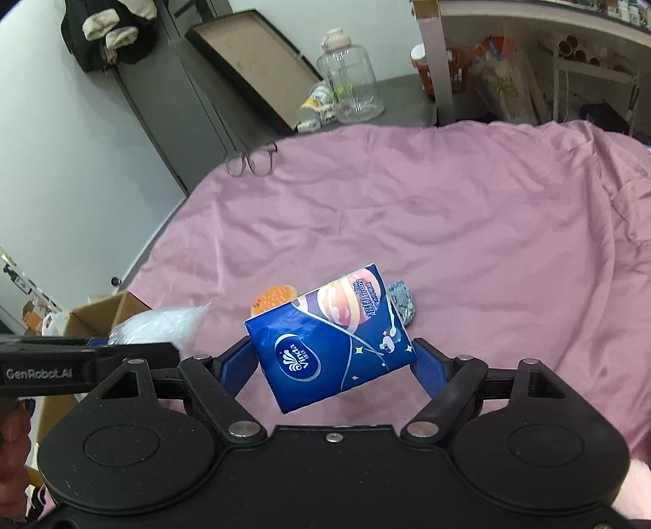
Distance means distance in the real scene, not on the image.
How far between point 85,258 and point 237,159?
1081mm

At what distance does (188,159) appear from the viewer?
4.555 feet

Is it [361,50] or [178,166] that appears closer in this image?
[361,50]

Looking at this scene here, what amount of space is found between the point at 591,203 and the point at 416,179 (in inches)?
9.06

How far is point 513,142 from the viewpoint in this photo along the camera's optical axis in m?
0.356

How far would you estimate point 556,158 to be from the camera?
31.8 centimetres

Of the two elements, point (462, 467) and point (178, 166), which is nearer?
point (462, 467)

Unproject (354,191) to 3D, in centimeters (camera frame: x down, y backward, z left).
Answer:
(-10.4, -40.4, -2.7)

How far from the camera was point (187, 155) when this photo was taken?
1.369 metres

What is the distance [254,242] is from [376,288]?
1.004 feet

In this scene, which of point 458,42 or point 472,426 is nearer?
point 472,426

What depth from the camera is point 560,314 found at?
0.660 ft

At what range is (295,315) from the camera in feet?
0.417

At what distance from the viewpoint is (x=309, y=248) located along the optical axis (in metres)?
0.360

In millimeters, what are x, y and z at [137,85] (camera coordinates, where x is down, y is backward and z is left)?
(-893, -1051, 959)

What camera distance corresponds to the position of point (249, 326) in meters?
0.128

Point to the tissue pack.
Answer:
(331, 335)

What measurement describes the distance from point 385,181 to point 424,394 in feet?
0.929
